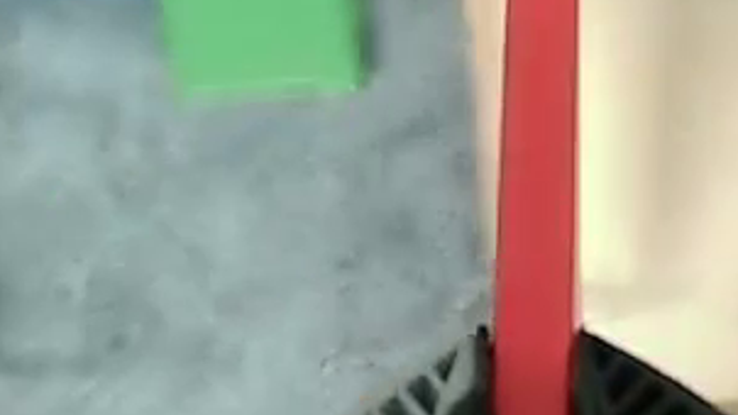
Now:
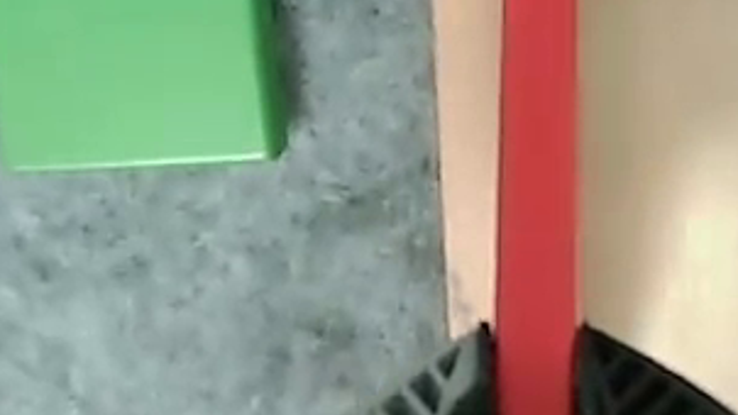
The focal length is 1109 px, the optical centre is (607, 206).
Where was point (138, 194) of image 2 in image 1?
[263, 127]
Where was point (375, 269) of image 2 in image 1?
[430, 183]
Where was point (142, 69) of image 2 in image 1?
[275, 28]
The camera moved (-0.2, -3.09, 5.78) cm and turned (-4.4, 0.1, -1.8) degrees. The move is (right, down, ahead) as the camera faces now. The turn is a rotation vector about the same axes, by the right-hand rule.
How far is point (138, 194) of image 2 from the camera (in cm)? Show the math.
Same point in image 1: (263, 127)
Lens distortion: small
With the camera's turn undone = (263, 127) rotated by (4.4, -0.1, 1.8) degrees = (262, 30)
Parallax in y = 30 - 194 = -164 px
Pixels from centre = 30 - 206 = -176 px
Depth = (focal length * move down - pixels from centre * move ahead) / parallax = (1109 * (-3.09) - (-176) * 5.78) / (-164) = (-3426.81 - (-1017.28)) / (-164) = -2409.53 / (-164) = 14.7 cm
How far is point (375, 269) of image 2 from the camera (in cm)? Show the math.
Same point in image 1: (430, 183)
Lens distortion: small
With the camera's turn undone = (430, 183) rotated by (4.4, -0.1, 1.8) degrees = (429, 92)
Parallax in y = 92 - 269 = -177 px
Pixels from centre = 92 - 206 = -114 px
Depth = (focal length * move down - pixels from centre * move ahead) / parallax = (1109 * (-3.09) - (-114) * 5.78) / (-177) = (-3426.81 - (-658.92)) / (-177) = -2767.89 / (-177) = 15.6 cm
